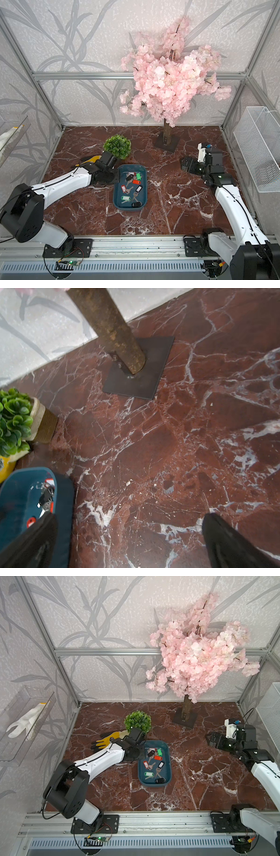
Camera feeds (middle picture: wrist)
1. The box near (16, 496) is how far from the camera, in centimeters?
It's 35cm away.
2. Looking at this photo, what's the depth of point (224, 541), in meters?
Approximately 0.08m.
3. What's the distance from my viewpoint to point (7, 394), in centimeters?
Depth: 34cm.
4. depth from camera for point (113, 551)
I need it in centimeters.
Estimated at 27cm.
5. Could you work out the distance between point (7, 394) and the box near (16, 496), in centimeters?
About 22cm.
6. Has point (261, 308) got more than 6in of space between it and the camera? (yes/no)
Yes.
